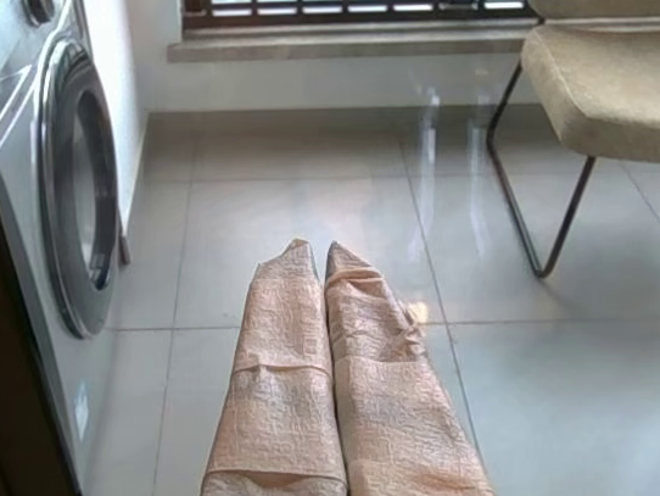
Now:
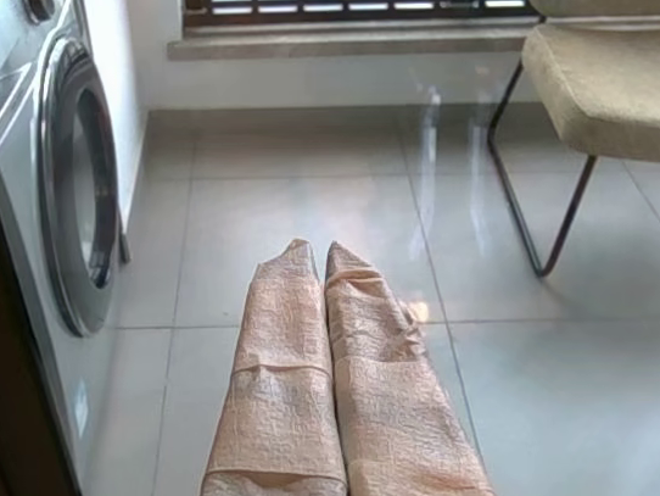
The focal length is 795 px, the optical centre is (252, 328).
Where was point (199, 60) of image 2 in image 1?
[199, 62]
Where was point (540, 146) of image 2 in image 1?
[539, 148]
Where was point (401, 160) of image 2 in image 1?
[400, 161]
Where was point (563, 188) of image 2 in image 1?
[562, 189]
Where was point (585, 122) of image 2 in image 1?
[584, 123]
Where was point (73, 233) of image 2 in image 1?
[74, 234]
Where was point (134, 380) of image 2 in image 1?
[134, 382]
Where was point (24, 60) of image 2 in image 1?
[25, 62]
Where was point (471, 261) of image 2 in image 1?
[471, 262]
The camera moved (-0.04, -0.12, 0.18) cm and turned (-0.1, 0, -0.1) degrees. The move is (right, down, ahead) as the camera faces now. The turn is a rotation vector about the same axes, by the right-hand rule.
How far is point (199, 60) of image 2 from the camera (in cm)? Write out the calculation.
Match in image 1: (199, 62)
Lens distortion: small
Corrected for the turn = (199, 62) rotated by (0.1, 0, 0.1) degrees = (199, 60)
Parallax in x = 199 - 199 = 0 px, too small to triangulate
Estimated depth ≈ 207.0 cm
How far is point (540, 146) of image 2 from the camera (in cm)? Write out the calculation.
Match in image 1: (539, 148)
Lens distortion: small
Corrected for the turn = (539, 148) rotated by (0.1, 0, 0.1) degrees = (539, 147)
Parallax in x = 539 - 540 = -1 px, too small to triangulate
Estimated depth ≈ 200.9 cm
